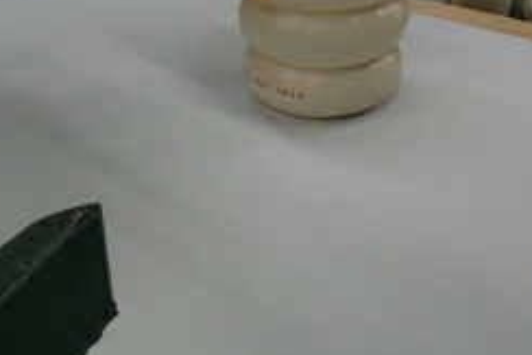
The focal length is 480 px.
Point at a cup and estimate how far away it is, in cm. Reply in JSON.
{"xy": [325, 11], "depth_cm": 24.8}
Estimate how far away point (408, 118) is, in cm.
29.0
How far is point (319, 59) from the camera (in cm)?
26.2
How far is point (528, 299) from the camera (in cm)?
18.6
